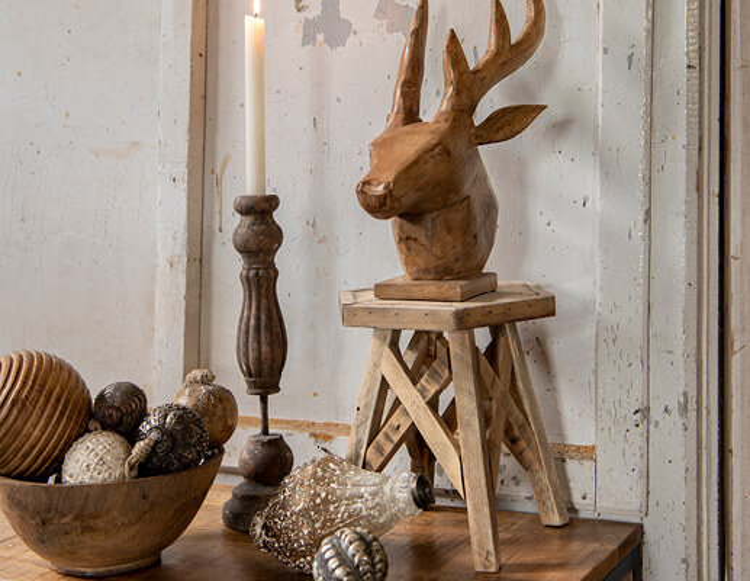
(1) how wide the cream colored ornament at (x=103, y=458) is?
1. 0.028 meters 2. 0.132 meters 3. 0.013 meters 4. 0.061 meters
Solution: 4
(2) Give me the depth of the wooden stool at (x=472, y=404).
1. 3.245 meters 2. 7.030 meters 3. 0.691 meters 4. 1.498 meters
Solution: 4
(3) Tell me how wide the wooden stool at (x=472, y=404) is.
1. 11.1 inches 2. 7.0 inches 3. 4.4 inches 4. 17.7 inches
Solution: 1
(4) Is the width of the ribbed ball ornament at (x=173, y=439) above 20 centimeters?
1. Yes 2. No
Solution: 2
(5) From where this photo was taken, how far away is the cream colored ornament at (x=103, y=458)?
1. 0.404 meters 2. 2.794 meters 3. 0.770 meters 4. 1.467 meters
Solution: 4
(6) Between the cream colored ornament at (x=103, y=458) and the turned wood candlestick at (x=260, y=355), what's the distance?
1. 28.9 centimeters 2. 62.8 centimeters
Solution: 1
